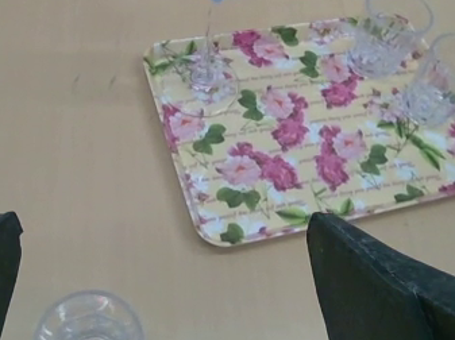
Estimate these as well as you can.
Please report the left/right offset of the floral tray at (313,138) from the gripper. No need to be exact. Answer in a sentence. The side offset from the fingertips to the floral tray at (313,138) works out to 12 centimeters right.
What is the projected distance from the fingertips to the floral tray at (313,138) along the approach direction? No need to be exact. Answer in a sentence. For the fingertips to be even with the floral tray at (313,138), the arm must advance 24 centimeters.
